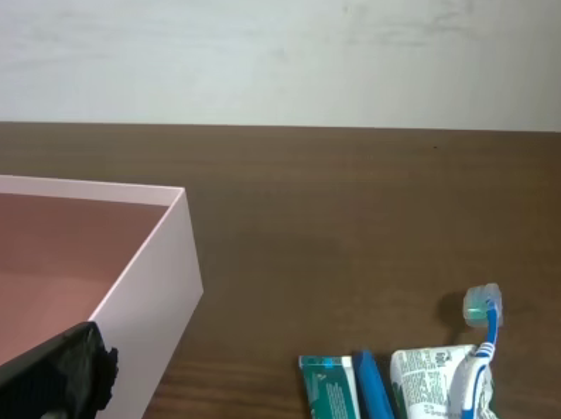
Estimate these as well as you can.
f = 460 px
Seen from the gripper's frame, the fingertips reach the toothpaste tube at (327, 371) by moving 0.000 meters right, 0.149 meters down and 0.131 meters forward.
